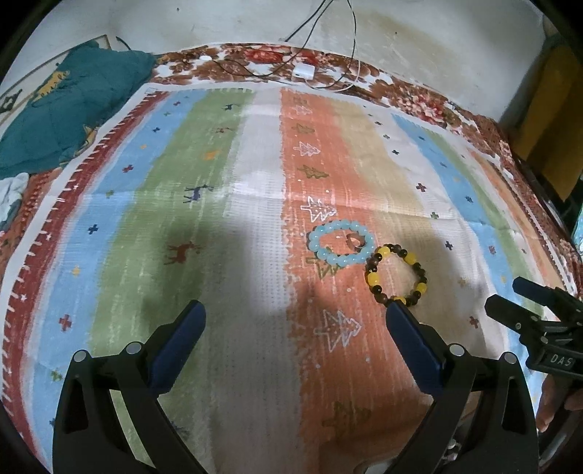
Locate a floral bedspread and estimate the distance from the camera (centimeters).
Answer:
(419, 98), 66.1 centimeters

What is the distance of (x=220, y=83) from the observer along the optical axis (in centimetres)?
47.5

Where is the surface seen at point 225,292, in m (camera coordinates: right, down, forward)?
(-0.060, 0.044, 0.182)

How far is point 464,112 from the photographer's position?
2.375 ft

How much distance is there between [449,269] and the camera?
245 mm

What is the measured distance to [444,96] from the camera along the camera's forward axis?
0.74 m

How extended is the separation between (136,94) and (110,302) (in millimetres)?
569

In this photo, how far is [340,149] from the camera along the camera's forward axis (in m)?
0.35

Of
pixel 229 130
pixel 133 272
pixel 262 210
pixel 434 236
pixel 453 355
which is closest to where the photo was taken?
pixel 453 355

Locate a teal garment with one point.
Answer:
[69,109]

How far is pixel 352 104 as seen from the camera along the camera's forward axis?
1.650 feet

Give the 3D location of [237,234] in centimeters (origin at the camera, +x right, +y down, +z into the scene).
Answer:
(-5.8, -0.7, 21.9)

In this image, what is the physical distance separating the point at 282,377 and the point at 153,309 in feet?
0.40

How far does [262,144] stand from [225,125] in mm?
89

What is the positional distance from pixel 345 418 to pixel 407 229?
0.770 ft

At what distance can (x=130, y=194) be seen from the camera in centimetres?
22.3

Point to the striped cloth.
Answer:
[255,175]

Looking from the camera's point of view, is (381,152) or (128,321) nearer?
(128,321)

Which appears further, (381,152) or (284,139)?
(381,152)

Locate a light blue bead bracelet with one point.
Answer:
(341, 244)

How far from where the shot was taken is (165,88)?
0.43m

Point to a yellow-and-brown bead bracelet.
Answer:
(395, 275)
